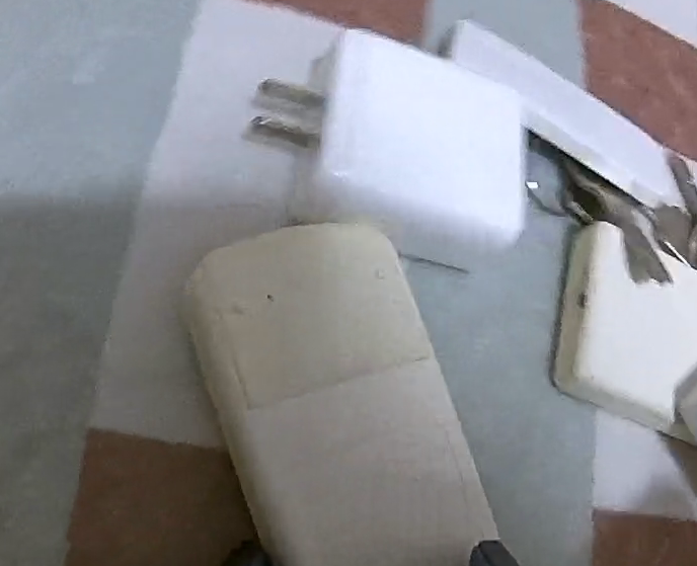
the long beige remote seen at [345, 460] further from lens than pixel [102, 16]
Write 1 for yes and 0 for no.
0

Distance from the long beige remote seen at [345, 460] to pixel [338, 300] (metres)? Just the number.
0.034

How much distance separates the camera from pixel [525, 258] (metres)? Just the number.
0.220

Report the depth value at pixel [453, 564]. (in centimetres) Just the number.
14.7

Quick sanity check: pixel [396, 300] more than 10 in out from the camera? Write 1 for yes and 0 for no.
0

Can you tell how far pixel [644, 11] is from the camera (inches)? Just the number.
11.5

